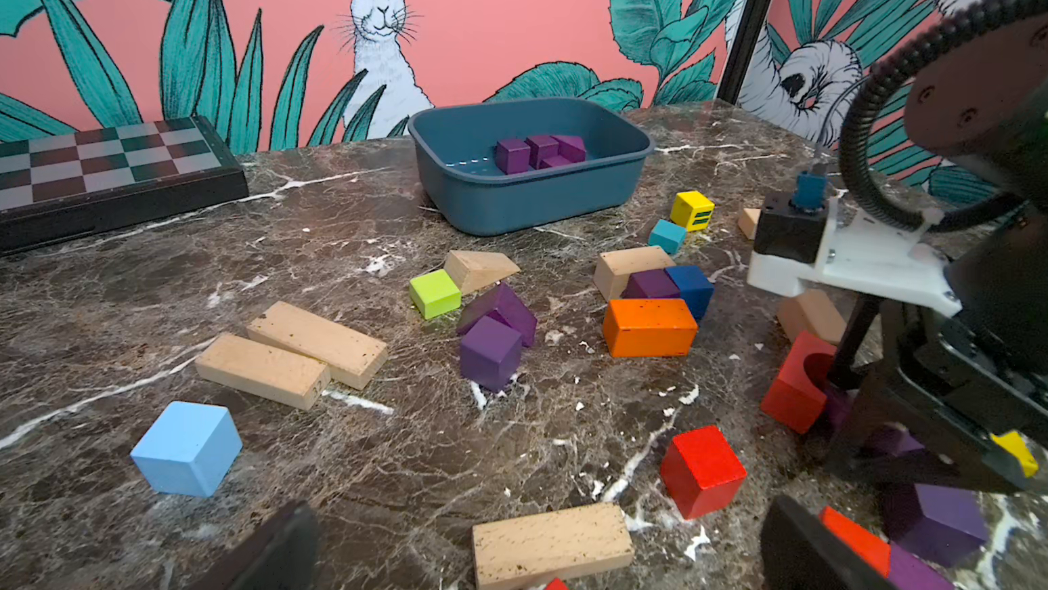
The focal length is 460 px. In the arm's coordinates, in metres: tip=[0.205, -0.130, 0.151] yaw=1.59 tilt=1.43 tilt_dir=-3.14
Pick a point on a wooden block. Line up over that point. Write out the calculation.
Wooden block: pixel (569, 543)
Spot straight below the gripper: below the picture
Error right in the picture ≈ 0.029 m
Error up in the picture ≈ 0.056 m
Picture right, in the arm's axes = (cos(yaw), sin(yaw)) = (cos(1.59), sin(1.59)) = (-0.019, 1.000)
Picture up, in the arm's axes = (-sin(yaw), cos(yaw)) = (-1.000, -0.019)
Move = error right × picture right + error up × picture up = 0.029 × (-0.019, 1.000) + 0.056 × (-1.000, -0.019) = (-0.057, 0.028) m
Goal = tip + move = (0.205, -0.130) + (-0.057, 0.028) = (0.148, -0.102) m
Distance to move = √((-0.057)² + 0.028²) = 0.064 m
Already lined up (within 0.02 m)? 0.064 ≥ 0.02, so no
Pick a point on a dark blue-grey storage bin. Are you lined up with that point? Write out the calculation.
Dark blue-grey storage bin: pixel (487, 202)
Spot straight below the gripper: below the picture
Error right in the picture ≈ -0.033 m
Error up in the picture ≈ 0.312 m
Picture right, in the arm's axes = (cos(yaw), sin(yaw)) = (cos(1.59), sin(1.59)) = (-0.019, 1.000)
Picture up, in the arm's axes = (-sin(yaw), cos(yaw)) = (-1.000, -0.019)
Move = error right × picture right + error up × picture up = -0.033 × (-0.019, 1.000) + 0.312 × (-1.000, -0.019) = (-0.311, -0.039) m
Goal = tip + move = (0.205, -0.130) + (-0.311, -0.039) = (-0.106, -0.169) m
Distance to move = √((-0.311)² + (-0.039)²) = 0.313 m
Lined up (within 0.02 m)? 0.313 ≥ 0.02, so no
